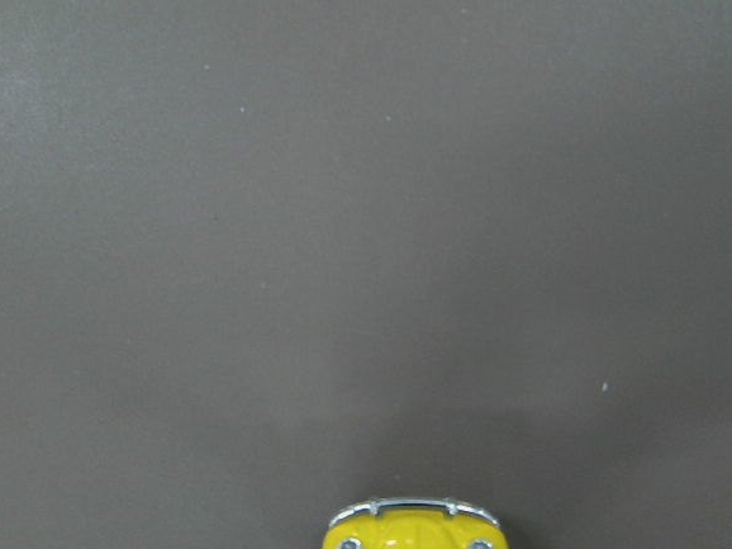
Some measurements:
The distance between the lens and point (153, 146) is 18.2 cm.
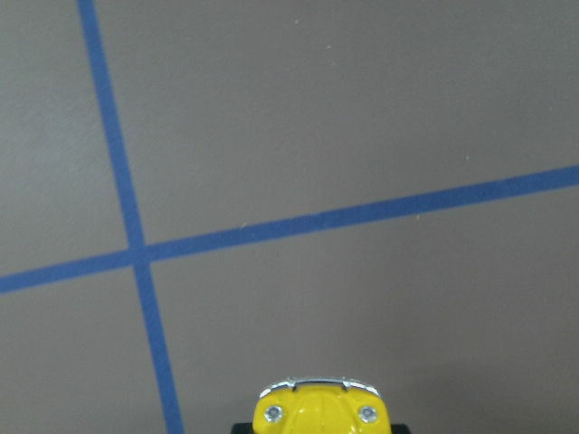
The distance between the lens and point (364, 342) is 22.3 cm.
